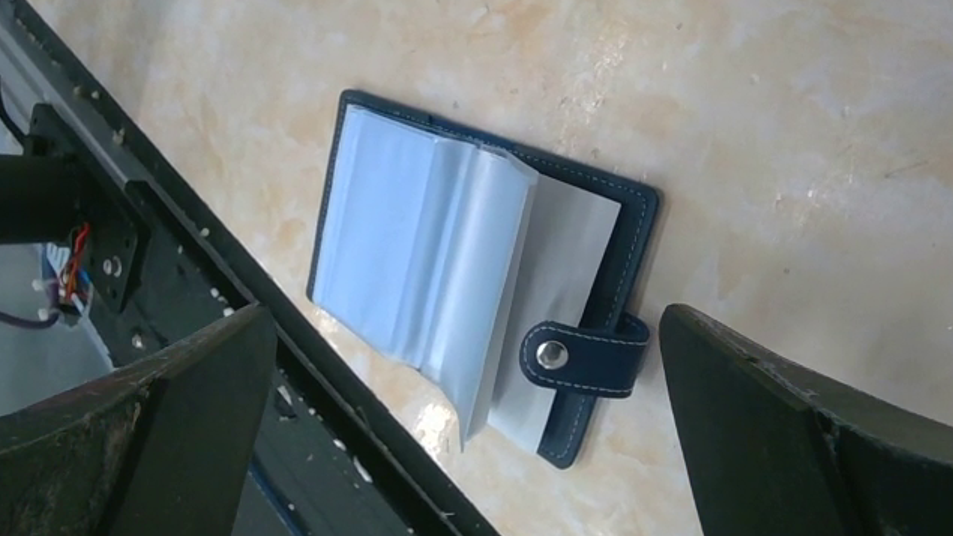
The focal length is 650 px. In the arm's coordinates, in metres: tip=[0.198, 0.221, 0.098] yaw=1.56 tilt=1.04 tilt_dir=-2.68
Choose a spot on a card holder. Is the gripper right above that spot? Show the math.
Card holder: at (583, 359)
Spot straight below the gripper: (619, 293)
Gap right in the picture ≈ -0.003 m
Gap up in the picture ≈ -0.019 m
Picture right, in the arm's axes = (cos(yaw), sin(yaw)) = (cos(1.56), sin(1.56)) = (0.011, 1.000)
Picture up, in the arm's axes = (-sin(yaw), cos(yaw)) = (-1.000, 0.011)
Move = gap right × picture right + gap up × picture up = -0.003 × (0.011, 1.000) + (-0.019) × (-1.000, 0.011) = (0.019, -0.003) m
Target = tip + move = (0.198, 0.221) + (0.019, -0.003) = (0.217, 0.218) m
Length of the move = √(0.019² + (-0.003)²) = 0.019 m
Lined up (within 0.02 m)? 0.019 < 0.02, so yes
